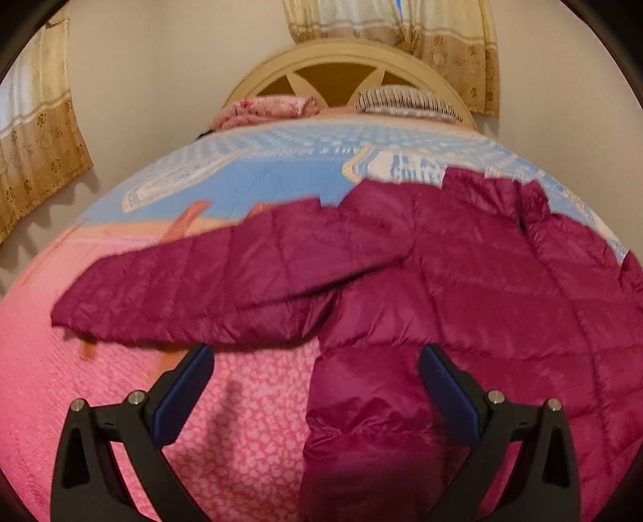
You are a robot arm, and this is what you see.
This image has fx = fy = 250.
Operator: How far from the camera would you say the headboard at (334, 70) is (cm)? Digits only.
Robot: 122
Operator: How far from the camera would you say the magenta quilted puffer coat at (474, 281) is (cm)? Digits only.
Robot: 16
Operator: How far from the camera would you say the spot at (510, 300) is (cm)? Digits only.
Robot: 14
